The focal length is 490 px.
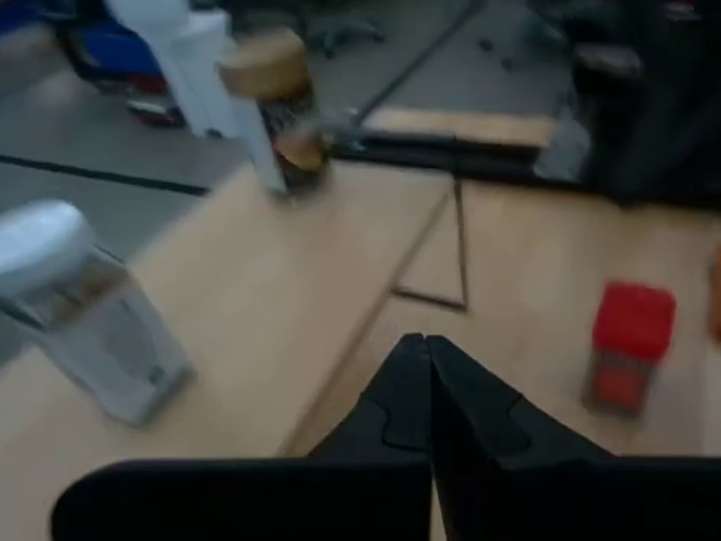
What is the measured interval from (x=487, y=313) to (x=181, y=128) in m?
2.944

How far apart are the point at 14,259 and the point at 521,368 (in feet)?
1.133

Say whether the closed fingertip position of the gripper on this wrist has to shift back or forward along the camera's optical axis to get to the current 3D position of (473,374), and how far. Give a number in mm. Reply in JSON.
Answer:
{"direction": "back", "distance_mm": 26}

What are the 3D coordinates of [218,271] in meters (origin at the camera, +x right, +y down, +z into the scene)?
(-0.093, 0.001, 0.326)

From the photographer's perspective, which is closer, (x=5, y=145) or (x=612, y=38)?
(x=612, y=38)

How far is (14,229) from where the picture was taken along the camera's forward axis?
19.3cm

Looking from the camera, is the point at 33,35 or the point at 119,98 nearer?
the point at 119,98

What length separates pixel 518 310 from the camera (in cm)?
44.1

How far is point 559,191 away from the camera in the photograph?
1.837 ft

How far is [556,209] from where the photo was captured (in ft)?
1.759

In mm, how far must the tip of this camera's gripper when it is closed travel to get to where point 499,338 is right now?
332

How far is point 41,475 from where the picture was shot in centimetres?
23.2

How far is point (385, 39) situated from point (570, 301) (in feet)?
11.701

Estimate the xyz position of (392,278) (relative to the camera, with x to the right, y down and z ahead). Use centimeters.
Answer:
(2.0, 0.5, 29.0)

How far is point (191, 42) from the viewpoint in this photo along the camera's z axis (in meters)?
2.483

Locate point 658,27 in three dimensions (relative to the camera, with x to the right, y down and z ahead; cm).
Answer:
(13.5, -10.9, 21.2)

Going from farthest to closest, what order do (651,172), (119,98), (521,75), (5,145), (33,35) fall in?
(33,35) → (119,98) → (5,145) → (521,75) → (651,172)

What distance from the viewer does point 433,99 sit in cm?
268.4

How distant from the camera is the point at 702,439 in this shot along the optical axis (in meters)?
0.322

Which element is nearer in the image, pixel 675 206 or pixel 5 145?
pixel 675 206

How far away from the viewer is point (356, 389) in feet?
1.349

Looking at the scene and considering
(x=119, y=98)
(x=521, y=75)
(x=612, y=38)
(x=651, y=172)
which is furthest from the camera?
(x=119, y=98)

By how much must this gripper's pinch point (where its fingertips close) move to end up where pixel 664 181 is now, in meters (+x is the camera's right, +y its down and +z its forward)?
(0.110, -0.057, 0.085)

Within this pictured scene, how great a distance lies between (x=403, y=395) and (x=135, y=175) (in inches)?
112.36

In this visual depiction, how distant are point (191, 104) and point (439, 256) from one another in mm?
2584

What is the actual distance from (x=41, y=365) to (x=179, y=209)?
2.108 meters

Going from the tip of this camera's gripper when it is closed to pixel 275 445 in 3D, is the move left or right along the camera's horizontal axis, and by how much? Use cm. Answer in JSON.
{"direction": "left", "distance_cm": 5.4}
